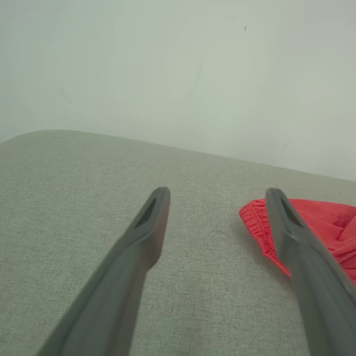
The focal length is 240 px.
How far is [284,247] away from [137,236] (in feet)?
0.166

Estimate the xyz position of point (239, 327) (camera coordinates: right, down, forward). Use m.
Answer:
(0.050, 0.123, 0.185)

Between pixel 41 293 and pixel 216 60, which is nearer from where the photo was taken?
pixel 41 293

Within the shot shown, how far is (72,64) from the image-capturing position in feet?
1.987

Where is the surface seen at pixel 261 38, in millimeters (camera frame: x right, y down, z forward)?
(190, -318, 530)

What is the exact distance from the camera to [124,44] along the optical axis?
57.2cm

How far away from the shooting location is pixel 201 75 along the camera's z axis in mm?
581

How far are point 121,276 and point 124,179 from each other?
0.282 meters

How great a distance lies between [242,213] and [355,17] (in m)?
0.566

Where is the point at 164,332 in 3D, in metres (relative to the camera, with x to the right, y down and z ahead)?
(-0.010, 0.120, 0.181)

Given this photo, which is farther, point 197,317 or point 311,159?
point 311,159

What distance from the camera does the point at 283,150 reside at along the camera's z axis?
0.638 metres

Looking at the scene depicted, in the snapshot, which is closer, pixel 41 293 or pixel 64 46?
pixel 41 293

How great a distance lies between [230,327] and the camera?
18.5 cm

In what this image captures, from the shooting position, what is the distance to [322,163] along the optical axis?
640mm

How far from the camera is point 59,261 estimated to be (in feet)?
0.738

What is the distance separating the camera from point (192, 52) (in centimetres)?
56.1

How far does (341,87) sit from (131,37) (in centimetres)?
51.9

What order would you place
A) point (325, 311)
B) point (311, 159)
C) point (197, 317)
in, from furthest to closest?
1. point (311, 159)
2. point (197, 317)
3. point (325, 311)

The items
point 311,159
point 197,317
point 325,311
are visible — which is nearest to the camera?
point 325,311

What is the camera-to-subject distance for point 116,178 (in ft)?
1.125

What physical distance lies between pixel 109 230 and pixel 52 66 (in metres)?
0.531

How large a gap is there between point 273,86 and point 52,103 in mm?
561
